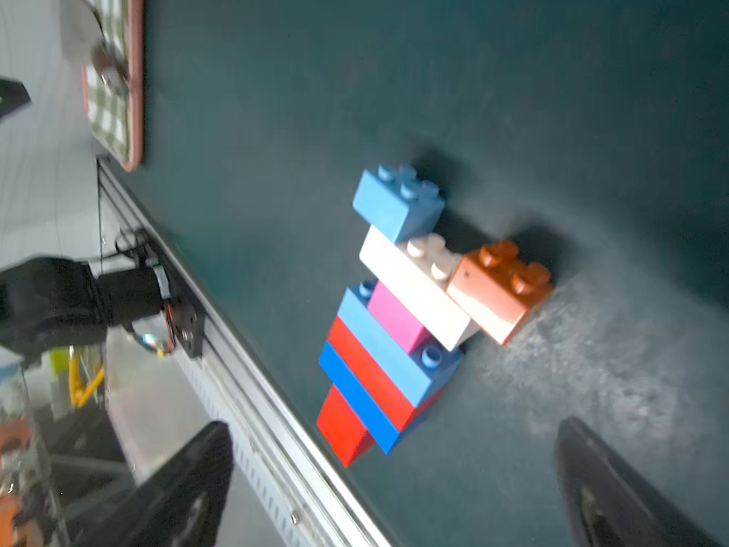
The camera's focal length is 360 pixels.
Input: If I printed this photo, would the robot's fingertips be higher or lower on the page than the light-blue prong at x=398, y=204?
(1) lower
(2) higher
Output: (1) lower
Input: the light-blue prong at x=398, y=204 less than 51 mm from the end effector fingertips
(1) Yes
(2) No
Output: (2) No
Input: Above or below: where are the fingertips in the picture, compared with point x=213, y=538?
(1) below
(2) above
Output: (2) above
